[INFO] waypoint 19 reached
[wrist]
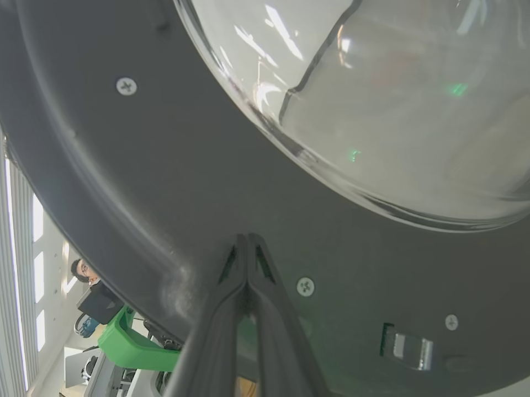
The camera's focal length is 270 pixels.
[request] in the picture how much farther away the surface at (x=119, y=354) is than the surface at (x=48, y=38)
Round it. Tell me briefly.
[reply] About 10 centimeters.
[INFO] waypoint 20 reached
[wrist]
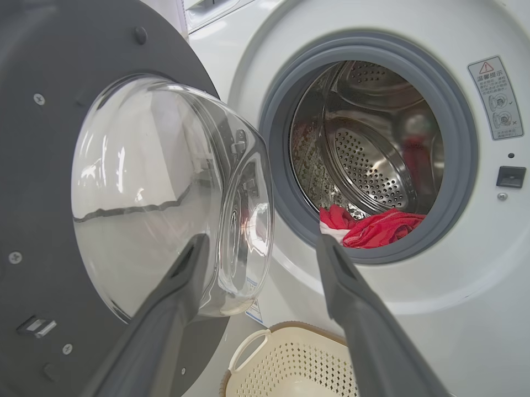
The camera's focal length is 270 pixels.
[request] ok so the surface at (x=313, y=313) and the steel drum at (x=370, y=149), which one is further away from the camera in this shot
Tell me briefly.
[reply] The steel drum at (x=370, y=149), I'd say.
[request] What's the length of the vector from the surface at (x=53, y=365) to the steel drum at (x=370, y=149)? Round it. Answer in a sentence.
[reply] My estimate is 78 centimeters.
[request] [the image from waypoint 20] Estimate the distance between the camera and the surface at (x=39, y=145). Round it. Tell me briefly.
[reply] Maybe 18 centimeters.
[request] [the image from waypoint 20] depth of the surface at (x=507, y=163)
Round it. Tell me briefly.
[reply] 29 centimeters.
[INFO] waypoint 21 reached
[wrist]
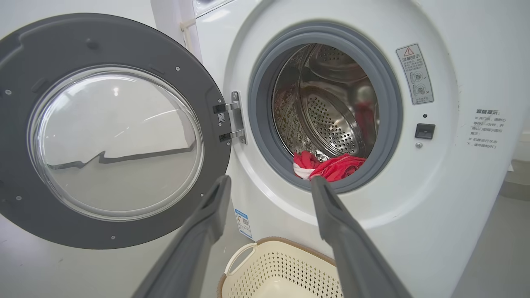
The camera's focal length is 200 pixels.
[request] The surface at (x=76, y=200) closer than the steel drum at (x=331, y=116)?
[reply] Yes.
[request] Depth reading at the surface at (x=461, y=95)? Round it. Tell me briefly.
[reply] 24 centimeters.
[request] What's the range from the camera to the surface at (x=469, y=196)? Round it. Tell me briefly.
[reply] 27 centimeters or so.
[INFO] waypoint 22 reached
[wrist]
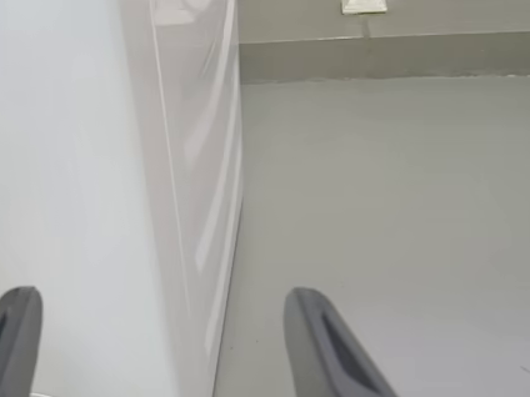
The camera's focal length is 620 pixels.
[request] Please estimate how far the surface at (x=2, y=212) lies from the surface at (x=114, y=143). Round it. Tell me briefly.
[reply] Somewhere around 8 centimeters.
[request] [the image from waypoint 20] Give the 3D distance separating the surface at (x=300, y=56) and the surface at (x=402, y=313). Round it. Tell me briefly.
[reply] Around 41 centimeters.
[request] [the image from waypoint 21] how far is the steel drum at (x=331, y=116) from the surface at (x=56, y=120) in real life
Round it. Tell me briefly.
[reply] Around 75 centimeters.
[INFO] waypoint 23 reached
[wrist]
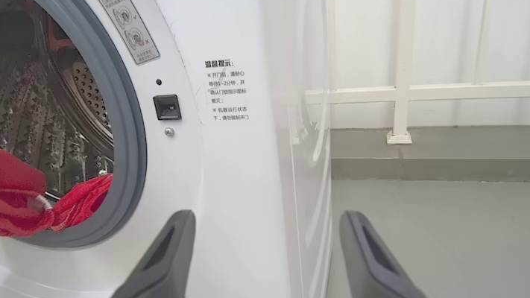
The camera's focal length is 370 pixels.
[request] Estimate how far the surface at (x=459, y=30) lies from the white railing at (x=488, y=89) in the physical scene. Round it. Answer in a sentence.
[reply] They're about 20 centimeters apart.
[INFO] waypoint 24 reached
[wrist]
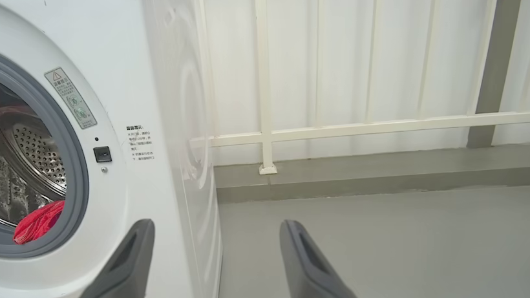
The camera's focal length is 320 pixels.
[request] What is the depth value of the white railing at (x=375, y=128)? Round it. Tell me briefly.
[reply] Close to 140 centimeters.
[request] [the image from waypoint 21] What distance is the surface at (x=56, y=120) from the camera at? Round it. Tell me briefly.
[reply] Roughly 33 centimeters.
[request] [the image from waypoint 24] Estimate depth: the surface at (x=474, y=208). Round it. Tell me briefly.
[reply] Approximately 118 centimeters.
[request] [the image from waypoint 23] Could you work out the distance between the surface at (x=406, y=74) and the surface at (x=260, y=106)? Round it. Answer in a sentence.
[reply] It's about 100 centimeters.
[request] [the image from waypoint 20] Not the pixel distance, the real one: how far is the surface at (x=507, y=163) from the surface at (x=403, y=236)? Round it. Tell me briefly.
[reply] ~17 centimeters
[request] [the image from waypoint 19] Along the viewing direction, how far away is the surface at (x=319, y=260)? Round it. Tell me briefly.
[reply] Depth: 10 centimeters.
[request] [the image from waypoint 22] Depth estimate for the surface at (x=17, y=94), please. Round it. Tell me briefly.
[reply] Roughly 27 centimeters.
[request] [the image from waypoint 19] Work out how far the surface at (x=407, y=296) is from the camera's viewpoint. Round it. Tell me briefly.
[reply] Roughly 11 centimeters from the viewpoint.
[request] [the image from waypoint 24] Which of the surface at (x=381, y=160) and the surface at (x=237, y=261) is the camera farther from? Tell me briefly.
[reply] The surface at (x=381, y=160), I'd say.
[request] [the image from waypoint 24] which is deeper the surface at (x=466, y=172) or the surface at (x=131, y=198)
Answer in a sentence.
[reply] The farther one is the surface at (x=466, y=172).
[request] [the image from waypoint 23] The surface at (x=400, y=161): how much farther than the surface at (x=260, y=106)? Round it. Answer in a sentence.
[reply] It's 83 centimeters deeper.
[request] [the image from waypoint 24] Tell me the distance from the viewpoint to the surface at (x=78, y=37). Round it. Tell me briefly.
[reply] Close to 36 centimeters.
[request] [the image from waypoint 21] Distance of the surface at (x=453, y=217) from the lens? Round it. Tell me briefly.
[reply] Depth: 29 centimeters.
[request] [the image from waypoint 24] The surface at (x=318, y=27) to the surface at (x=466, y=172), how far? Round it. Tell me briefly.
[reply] 77 centimeters
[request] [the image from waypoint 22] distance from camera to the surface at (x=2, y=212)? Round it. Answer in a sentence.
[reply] I'd estimate 31 centimeters.
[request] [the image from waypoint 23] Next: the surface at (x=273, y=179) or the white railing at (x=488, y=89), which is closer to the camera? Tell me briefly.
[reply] Going with the surface at (x=273, y=179).
